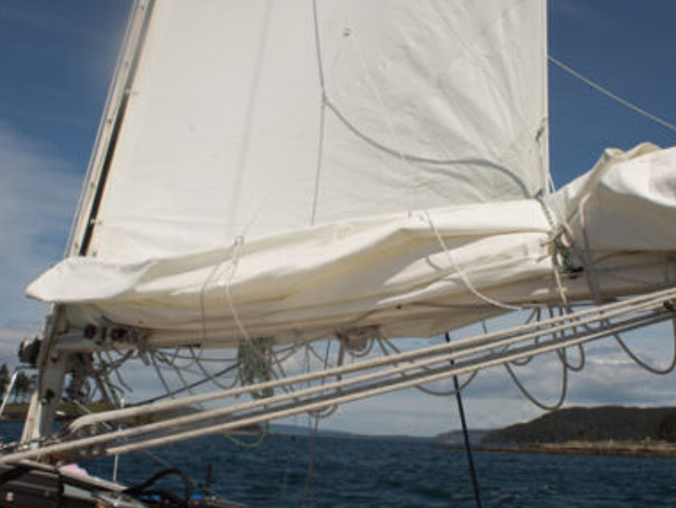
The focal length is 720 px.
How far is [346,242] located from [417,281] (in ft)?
1.20

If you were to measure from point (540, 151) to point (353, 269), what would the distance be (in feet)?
4.01

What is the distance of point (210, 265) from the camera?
361 cm

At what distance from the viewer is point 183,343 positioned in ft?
13.9

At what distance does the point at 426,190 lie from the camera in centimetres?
381

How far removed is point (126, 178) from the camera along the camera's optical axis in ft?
15.2

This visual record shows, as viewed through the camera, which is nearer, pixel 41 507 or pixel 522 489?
pixel 41 507

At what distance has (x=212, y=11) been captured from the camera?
15.6 feet

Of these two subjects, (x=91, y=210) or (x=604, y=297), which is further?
(x=91, y=210)

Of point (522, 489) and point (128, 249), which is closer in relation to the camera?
point (128, 249)

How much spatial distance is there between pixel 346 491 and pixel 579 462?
4775 centimetres

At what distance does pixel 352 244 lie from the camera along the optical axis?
10.5ft

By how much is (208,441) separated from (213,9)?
5255 centimetres

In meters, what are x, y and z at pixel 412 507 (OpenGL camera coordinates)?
(1.50, -5.06, -14.29)

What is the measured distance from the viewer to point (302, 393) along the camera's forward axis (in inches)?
97.5

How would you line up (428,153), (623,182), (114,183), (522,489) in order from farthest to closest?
1. (522,489)
2. (114,183)
3. (428,153)
4. (623,182)

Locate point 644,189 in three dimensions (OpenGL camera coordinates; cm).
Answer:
(107, 23, -241)

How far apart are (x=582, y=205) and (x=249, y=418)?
5.02 feet

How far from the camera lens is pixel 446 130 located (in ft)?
12.5

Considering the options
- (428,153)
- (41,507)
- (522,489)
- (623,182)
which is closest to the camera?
(623,182)

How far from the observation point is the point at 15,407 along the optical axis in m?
8.21

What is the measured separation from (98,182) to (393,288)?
93.1 inches

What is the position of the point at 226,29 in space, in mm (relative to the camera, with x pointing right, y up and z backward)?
(-709, 1440, -4702)
